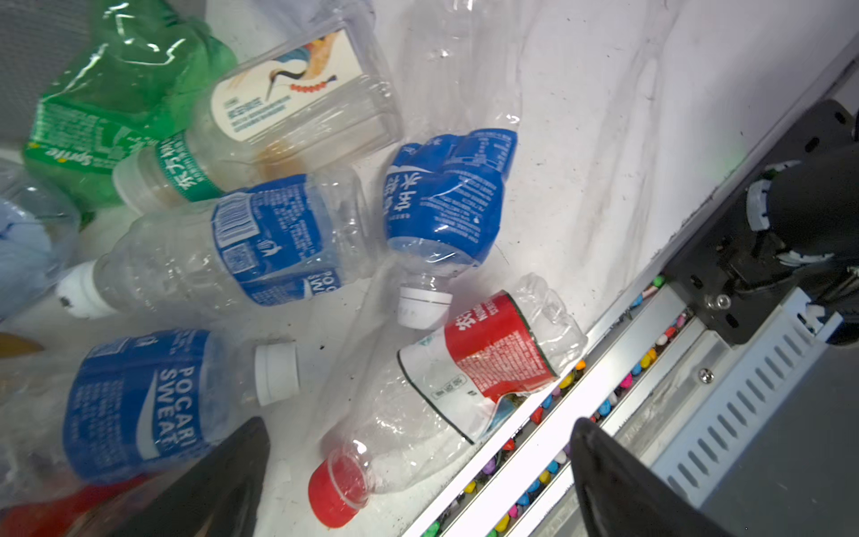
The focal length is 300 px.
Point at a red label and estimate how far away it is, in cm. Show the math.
Position in the image: (493, 349)
Edges: (471, 309), (518, 392)
Size in pixels = sqrt((518 - 471)**2 + (392 - 309)**2) = 95 px
Real size ~ 4.8 cm
Depth = focal length * real size / size in pixels = 300 * 4.8 / 95 = 15.2 cm
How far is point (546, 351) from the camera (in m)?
0.146
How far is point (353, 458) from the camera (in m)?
0.170
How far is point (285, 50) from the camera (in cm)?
15.6
